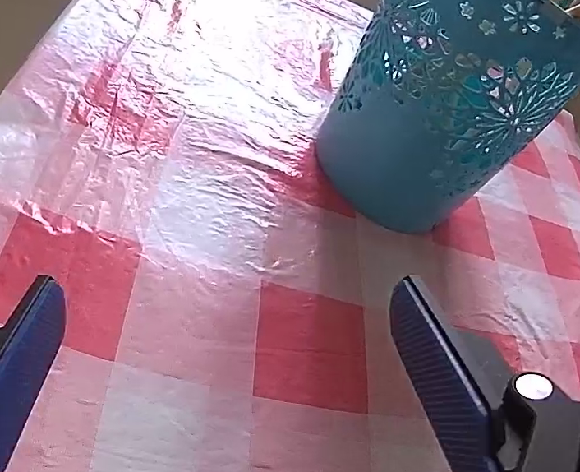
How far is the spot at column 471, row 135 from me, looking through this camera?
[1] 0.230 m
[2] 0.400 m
1
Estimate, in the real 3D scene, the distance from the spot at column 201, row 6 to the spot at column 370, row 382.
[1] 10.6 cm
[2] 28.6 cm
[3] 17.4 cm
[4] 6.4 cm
2
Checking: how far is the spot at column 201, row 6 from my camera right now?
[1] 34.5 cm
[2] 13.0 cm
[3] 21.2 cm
1
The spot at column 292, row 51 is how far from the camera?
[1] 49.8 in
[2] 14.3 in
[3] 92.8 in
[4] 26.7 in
2
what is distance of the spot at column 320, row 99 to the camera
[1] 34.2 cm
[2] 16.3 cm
1
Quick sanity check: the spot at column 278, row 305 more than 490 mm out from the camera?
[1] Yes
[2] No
2
